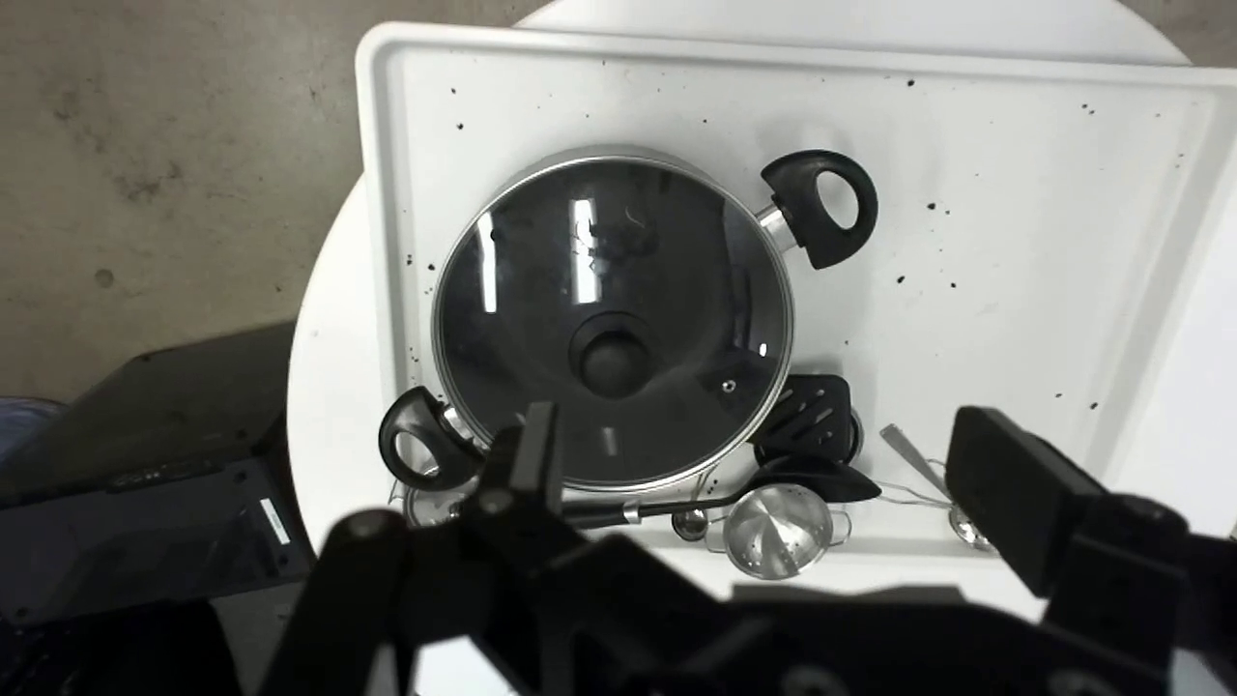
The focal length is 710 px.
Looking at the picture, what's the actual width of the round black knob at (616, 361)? The round black knob at (616, 361) has a width of 1.7 in.
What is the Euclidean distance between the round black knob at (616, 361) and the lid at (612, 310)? As the crow flies, the round black knob at (616, 361) to the lid at (612, 310) is 1.9 in.
